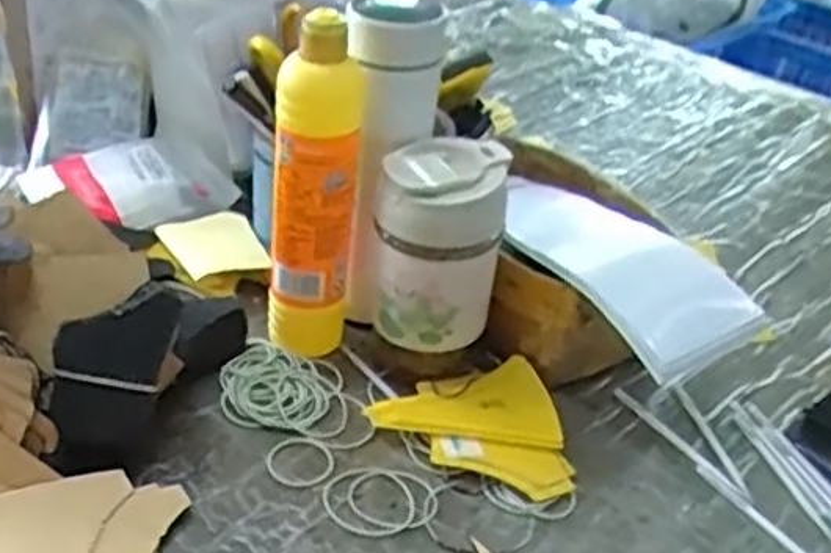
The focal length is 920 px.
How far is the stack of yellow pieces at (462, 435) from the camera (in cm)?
60.4
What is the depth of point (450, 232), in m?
0.577
